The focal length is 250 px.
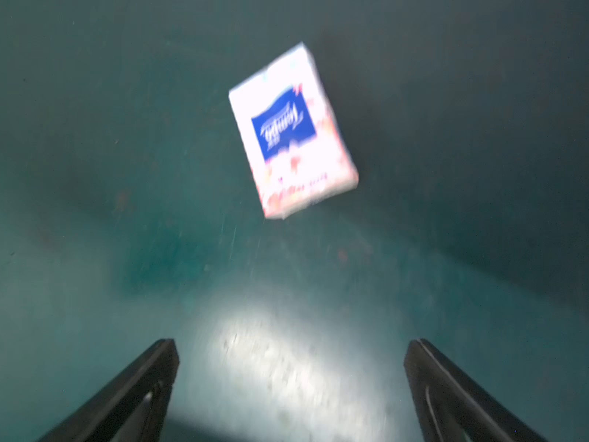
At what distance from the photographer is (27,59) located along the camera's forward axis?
27.3 centimetres

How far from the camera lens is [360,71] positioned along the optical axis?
0.516ft

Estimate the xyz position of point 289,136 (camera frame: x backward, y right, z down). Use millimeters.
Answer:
(-135, -3, -43)

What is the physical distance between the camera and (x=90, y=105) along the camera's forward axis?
237 millimetres

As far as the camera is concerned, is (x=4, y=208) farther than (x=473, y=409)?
Yes

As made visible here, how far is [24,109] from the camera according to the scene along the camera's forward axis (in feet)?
0.90

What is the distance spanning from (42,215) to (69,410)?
0.19 meters

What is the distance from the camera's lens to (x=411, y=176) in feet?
0.48

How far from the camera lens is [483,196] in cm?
13.7

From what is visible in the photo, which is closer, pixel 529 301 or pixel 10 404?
pixel 529 301

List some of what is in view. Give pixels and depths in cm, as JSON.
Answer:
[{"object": "pocket tissue packet", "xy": [291, 130], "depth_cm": 13.4}]

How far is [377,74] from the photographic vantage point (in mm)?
154

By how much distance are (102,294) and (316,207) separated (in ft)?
0.73

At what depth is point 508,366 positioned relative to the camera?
0.13 m

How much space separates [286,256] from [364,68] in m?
0.12

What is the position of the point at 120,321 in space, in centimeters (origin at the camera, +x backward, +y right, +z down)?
(-22.0, -16.1, 8.7)

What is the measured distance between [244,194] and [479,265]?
0.482 ft
